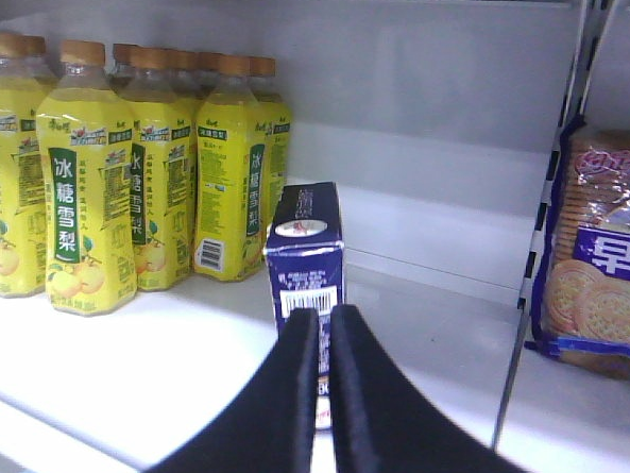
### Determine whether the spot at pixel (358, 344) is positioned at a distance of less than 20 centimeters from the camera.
yes

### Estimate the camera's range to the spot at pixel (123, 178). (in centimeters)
42.8 centimeters

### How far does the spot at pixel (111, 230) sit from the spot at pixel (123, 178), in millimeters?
43 millimeters

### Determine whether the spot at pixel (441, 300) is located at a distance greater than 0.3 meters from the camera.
yes

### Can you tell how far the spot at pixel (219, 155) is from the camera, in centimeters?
48.2 centimeters

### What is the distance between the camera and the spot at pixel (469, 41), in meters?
0.490 meters

